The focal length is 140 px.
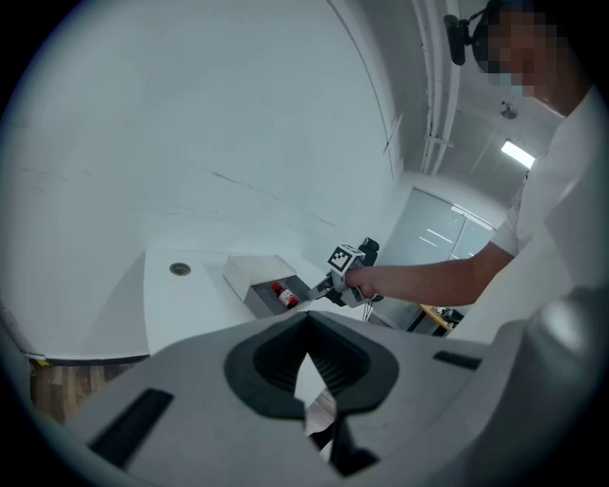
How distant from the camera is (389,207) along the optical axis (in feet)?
6.848

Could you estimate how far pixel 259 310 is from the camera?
0.353 metres

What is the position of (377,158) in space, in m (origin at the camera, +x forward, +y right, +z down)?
(1.124, 0.661, -0.776)

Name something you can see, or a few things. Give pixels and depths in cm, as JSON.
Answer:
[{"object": "small red bottle", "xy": [283, 295], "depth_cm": 45.2}, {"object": "small round disc", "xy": [179, 268], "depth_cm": 35.4}]

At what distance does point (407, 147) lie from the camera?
1.667 metres

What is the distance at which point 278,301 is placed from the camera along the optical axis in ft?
1.499

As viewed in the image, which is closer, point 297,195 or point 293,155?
point 293,155

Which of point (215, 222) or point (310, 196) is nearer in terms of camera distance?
point (215, 222)

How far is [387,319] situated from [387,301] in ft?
1.014

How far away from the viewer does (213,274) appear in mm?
422

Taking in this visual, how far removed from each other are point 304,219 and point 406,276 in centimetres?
65.0

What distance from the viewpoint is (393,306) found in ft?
6.354

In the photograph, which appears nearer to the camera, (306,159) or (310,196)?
(306,159)

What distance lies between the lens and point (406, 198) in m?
1.958

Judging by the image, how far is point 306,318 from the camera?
0.325 ft

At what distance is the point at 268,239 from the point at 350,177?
73.6 centimetres

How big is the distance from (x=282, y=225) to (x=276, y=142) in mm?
395

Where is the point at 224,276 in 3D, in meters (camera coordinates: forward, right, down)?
(0.439, -0.272, 0.113)
